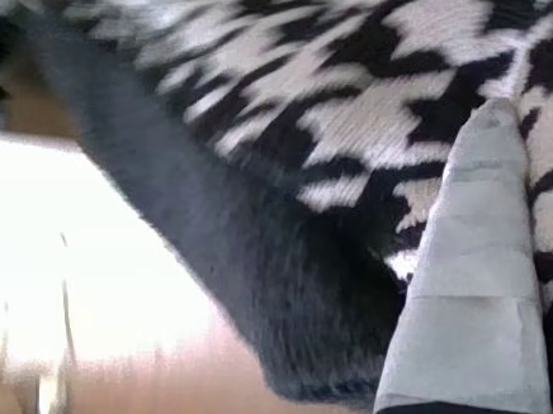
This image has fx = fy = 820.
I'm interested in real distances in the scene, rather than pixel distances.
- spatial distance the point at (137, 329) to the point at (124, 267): 0.12m
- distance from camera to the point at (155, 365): 1.31m
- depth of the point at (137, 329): 1.38m
